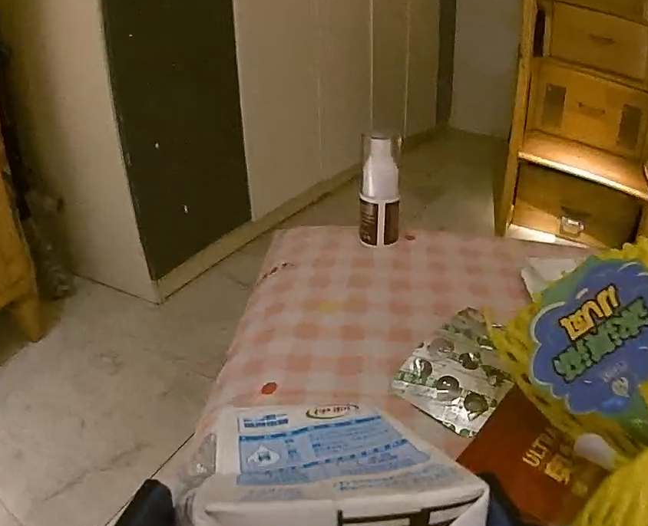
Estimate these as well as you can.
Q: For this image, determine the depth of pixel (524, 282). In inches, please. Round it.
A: 13
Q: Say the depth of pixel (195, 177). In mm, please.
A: 1096
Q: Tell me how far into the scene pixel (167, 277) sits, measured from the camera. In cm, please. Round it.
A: 110
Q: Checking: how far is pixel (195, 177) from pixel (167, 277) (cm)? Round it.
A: 25
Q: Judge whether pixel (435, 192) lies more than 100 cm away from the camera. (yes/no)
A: Yes.
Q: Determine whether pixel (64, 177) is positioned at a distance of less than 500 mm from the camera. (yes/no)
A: No.
